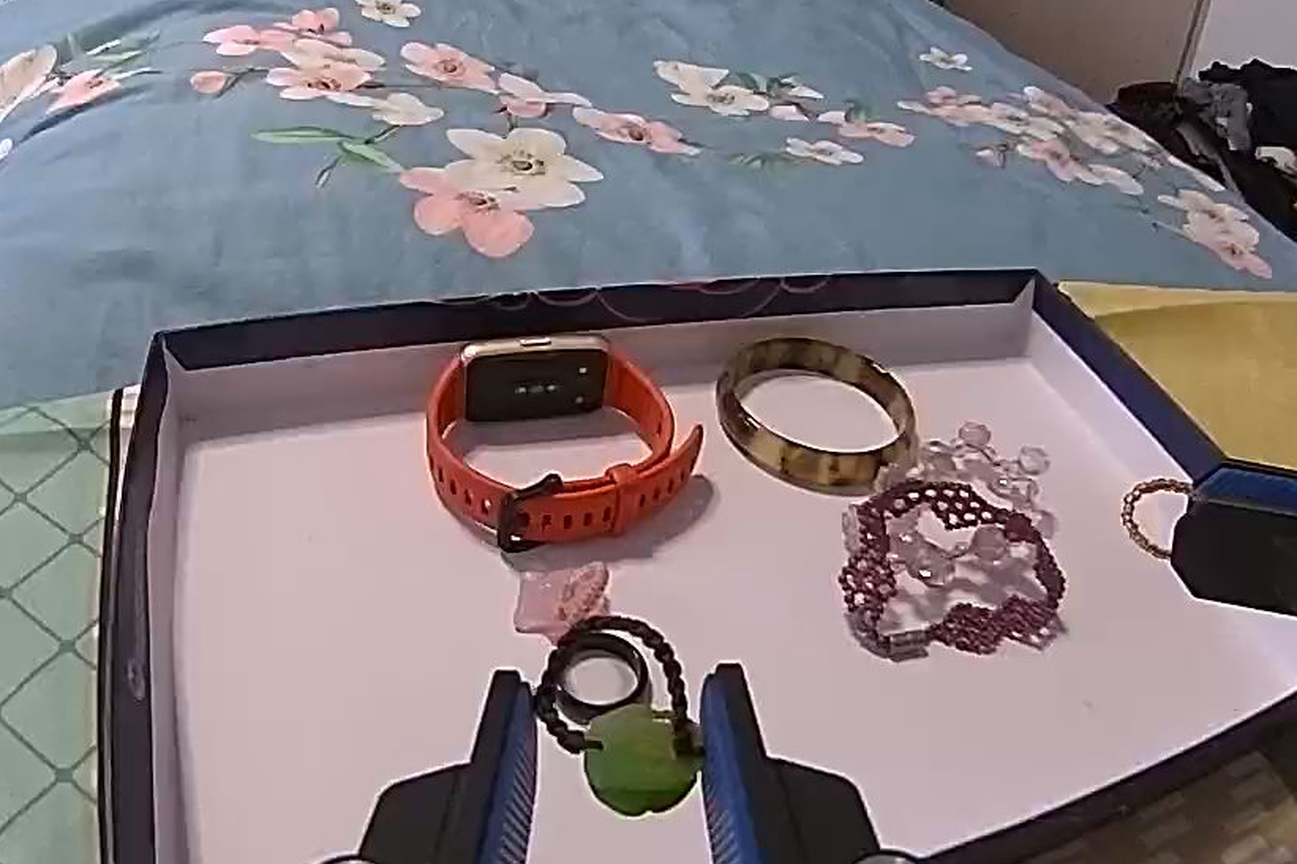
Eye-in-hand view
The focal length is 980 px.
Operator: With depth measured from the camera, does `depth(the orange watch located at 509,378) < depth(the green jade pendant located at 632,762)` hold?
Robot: no
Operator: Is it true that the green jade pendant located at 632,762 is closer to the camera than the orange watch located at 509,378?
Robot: yes
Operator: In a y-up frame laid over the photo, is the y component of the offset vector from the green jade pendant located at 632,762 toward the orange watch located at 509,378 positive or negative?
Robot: positive
